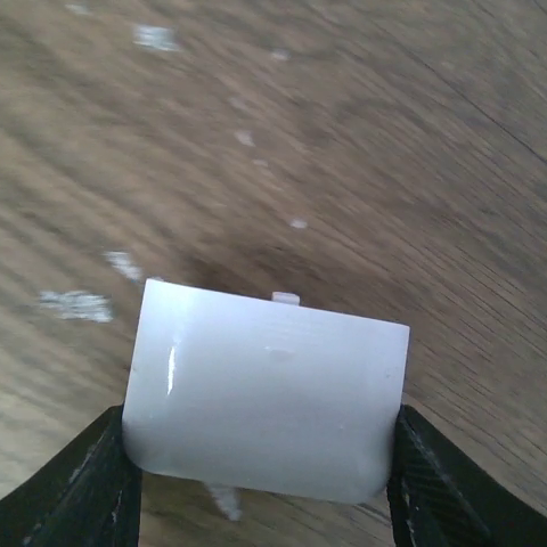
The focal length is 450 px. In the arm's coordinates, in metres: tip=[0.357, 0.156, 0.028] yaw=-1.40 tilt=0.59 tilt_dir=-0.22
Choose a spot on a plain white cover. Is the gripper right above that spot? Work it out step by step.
Plain white cover: at (255, 393)
Going straight down, the gripper lands at: (282, 433)
Error right in the image ≈ -0.008 m
Error up in the image ≈ 0.011 m
Image right, in the arm's axes = (cos(yaw), sin(yaw)) = (cos(-1.40), sin(-1.40)) = (0.170, -0.985)
Image up, in the arm's axes = (-sin(yaw), cos(yaw)) = (0.985, 0.170)
Move = error right · image right + error up · image up = -0.008 · (0.170, -0.985) + 0.011 · (0.985, 0.170) = (0.009, 0.010) m
New position = tip + move = (0.357, 0.156) + (0.009, 0.010) = (0.366, 0.166) m
Length of the move = √(0.009² + 0.010²) = 0.013 m
Lined up (within 0.02 m)? 0.013 < 0.02, so yes
